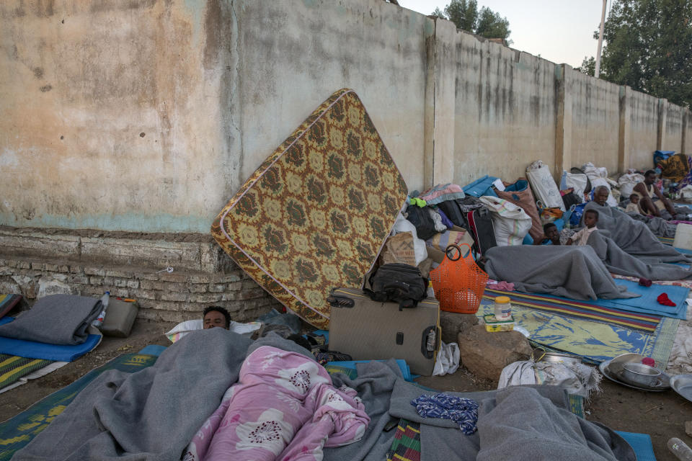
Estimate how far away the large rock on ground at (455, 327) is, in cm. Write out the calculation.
Endpoints: (440, 323), (478, 323)
Actual size: about 30.0 cm
Size in the image = 478 - 440 = 38 px
Focal length: about 500 px
Depth = focal length * actual size / size in the image = 500 * 30.0 / 38 = 394.7 cm
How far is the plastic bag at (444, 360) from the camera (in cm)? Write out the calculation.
Endpoints: (451, 342), (444, 375)
Actual size: about 24.8 cm
Size in the image = sqrt((451 - 444)^2 + (375 - 342)^2) = 34 px
Depth = focal length * actual size / size in the image = 500 * 24.8 / 34 = 364.7 cm
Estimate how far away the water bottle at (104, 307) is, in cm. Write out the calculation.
Endpoints: (108, 291), (95, 327)
Actual size: about 33.0 cm
Size in the image = sqrt((108 - 95)^2 + (327 - 291)^2) = 38 px
Depth = focal length * actual size / size in the image = 500 * 33.0 / 38 = 434.2 cm
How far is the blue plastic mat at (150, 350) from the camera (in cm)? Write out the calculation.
Endpoints: (138, 353), (166, 346)
Actual size: about 22.6 cm
Size in the image = sqrt((166 - 138)^2 + (353 - 346)^2) = 29 px
Depth = focal length * actual size / size in the image = 500 * 22.6 / 29 = 389.7 cm
